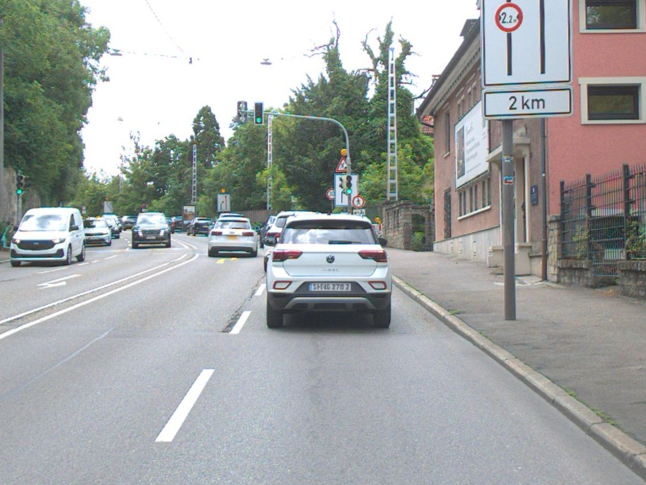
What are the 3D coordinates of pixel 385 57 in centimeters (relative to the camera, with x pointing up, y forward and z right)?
(1037, 5552, 372)

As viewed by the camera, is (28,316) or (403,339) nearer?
(403,339)

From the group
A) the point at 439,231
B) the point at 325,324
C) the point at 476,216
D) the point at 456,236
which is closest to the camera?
the point at 325,324

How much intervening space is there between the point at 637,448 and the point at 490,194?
70.7 feet

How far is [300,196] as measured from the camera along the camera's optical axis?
63582 millimetres

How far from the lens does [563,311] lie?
1370 centimetres

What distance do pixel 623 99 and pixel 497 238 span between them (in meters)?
4.93

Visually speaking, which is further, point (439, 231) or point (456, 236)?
point (439, 231)

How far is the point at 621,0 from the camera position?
66.6ft

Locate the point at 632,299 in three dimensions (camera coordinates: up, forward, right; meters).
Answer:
(-0.86, 14.80, 4.88)

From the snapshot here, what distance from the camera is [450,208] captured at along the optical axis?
115ft

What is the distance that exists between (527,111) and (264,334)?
4581 millimetres

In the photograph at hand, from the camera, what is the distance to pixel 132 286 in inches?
821

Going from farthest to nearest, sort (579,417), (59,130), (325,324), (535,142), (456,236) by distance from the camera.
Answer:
(59,130) > (456,236) > (535,142) > (325,324) > (579,417)

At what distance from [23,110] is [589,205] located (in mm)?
33165

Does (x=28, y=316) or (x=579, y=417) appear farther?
(x=28, y=316)

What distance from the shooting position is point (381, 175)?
4940 cm

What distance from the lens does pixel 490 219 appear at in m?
27.0

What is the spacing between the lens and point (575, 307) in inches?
553

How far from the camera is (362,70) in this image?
2268 inches

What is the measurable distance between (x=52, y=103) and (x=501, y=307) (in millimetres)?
40028

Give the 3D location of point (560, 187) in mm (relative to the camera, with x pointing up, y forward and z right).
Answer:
(1119, 20069, 5080)

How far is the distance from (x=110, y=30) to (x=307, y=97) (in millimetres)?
16968
